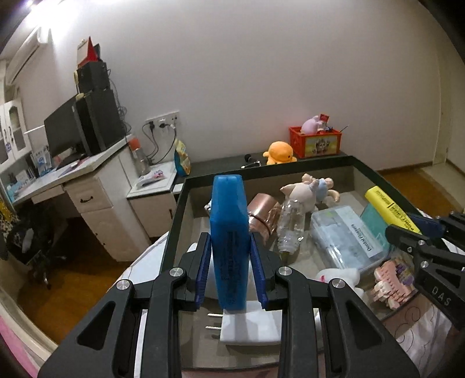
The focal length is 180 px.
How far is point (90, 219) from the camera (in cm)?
82.2
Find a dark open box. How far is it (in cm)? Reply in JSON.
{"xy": [180, 210], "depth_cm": 20.3}
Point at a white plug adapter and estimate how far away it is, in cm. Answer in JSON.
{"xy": [250, 329], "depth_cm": 10.2}
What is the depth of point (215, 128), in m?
1.142
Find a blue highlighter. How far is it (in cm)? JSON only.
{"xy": [230, 233], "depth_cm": 10.2}
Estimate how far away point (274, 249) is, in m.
0.186
